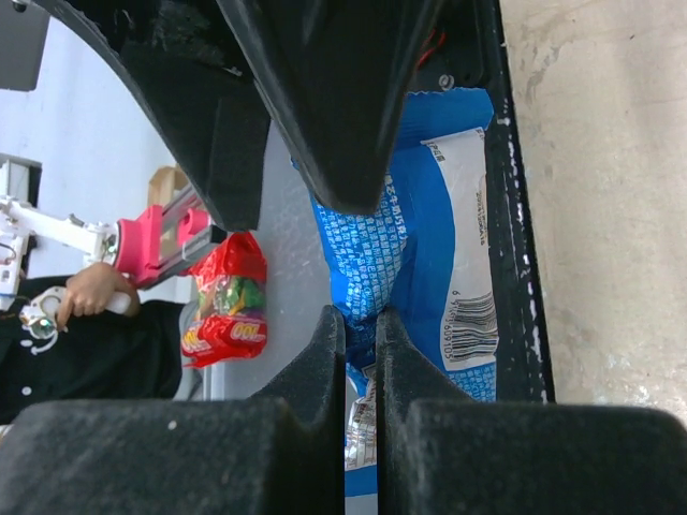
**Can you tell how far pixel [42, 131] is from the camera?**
Roughly 2444 mm from the viewpoint.

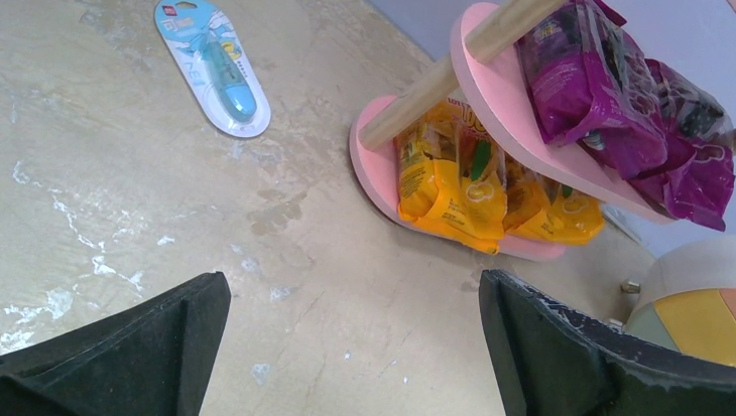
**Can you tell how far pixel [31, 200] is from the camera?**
Roughly 314 mm from the viewpoint.

